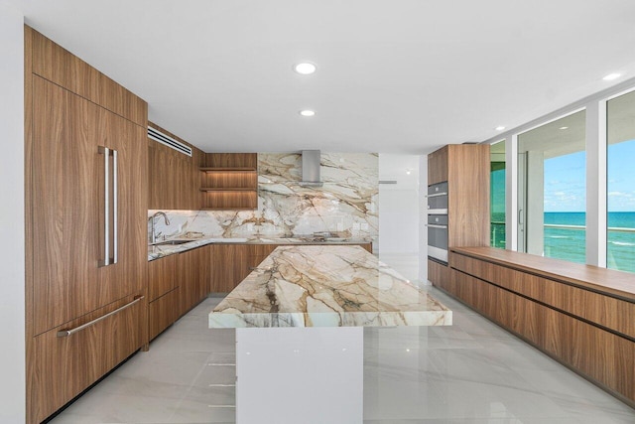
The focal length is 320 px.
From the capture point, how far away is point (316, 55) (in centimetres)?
210

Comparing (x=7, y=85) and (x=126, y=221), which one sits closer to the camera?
(x=7, y=85)

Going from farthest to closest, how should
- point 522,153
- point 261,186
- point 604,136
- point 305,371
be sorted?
point 261,186 > point 522,153 > point 604,136 > point 305,371

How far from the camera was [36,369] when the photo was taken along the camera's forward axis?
1.76 metres

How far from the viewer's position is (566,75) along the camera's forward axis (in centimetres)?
243

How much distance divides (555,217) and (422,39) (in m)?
3.84

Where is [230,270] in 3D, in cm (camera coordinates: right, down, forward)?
(-131, 88, 488)

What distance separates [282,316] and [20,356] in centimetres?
153

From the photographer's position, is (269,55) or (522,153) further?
(522,153)

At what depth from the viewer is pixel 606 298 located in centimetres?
218

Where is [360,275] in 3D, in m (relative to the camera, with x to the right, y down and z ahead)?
(0.26, 0.38, 1.92)

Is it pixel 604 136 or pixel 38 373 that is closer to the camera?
pixel 38 373

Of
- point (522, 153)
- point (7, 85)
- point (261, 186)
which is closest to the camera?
point (7, 85)

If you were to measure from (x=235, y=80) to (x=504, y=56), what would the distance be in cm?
190

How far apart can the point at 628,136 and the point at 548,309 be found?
2481 mm

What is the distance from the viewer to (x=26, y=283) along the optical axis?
1.71m

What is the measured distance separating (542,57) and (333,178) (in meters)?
3.74

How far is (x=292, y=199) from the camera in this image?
5621mm

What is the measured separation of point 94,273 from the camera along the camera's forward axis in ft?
7.34

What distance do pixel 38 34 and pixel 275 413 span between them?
2.34 m

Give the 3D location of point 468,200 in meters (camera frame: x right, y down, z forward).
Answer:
(2.23, -0.18, 4.76)

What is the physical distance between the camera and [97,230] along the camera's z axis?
228cm

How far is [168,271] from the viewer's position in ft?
11.3
